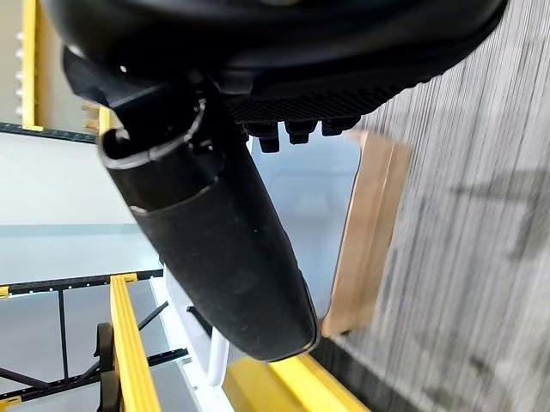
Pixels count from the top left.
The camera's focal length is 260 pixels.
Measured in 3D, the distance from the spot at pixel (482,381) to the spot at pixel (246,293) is 70 centimetres.
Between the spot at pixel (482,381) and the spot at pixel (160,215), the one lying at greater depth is the spot at pixel (482,381).
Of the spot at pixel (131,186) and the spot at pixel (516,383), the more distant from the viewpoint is the spot at pixel (516,383).
